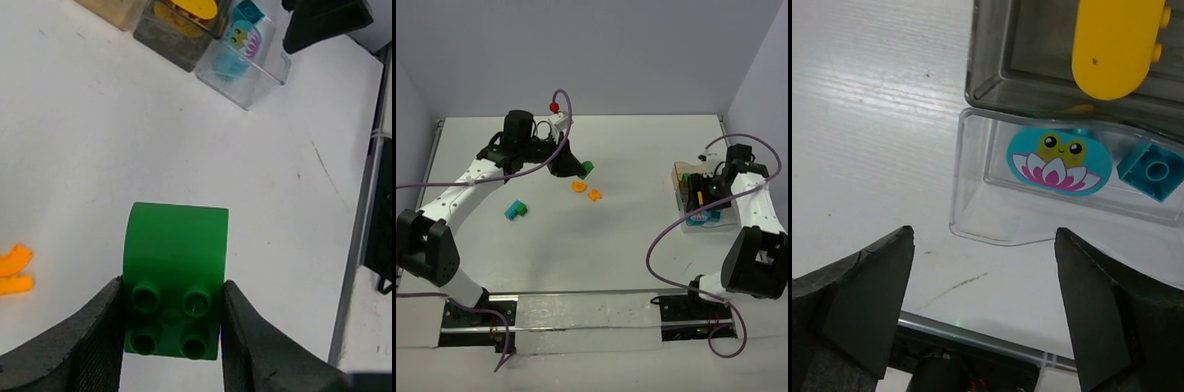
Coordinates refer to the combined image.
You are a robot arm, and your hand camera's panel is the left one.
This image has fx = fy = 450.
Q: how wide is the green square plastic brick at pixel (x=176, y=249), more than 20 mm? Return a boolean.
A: True
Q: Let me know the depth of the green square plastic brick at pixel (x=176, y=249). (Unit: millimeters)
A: Depth: 137 mm.
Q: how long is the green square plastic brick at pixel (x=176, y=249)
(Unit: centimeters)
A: It measures roughly 4.9 cm.
